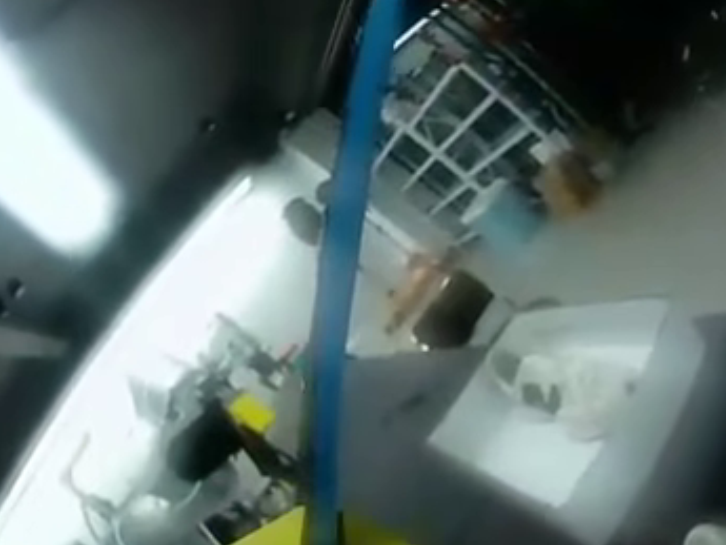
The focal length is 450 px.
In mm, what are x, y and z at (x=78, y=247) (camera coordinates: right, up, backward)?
(-2672, 338, -3614)

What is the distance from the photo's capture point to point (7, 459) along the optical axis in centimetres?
338.3

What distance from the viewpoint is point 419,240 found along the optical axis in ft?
16.421

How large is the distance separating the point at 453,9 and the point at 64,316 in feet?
15.310

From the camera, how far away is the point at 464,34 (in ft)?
9.574

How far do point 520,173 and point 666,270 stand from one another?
215.4cm

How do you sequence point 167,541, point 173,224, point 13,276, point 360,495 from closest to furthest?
point 167,541, point 360,495, point 13,276, point 173,224

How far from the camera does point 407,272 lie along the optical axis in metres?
4.915

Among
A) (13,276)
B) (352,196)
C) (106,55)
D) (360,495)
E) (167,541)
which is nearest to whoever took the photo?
(352,196)

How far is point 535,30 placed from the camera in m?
3.066

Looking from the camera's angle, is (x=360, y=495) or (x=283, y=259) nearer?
(x=360, y=495)

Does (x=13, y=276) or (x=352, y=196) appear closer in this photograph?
(x=352, y=196)

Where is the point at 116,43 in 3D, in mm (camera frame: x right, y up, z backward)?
(-1600, 1647, -2407)

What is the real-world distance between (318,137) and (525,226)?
2.685 m

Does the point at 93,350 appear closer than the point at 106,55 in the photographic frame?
No

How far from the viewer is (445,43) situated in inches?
117.38

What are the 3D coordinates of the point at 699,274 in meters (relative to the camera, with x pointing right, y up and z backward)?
(1.449, 0.061, -1.515)

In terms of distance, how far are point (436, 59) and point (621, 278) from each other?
2737mm

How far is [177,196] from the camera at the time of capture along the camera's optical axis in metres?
4.515

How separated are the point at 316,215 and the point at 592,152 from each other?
2841mm

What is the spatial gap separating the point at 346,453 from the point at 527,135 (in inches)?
116.88

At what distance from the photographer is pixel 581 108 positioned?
3.044 m

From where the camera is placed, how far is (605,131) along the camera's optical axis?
3054 mm
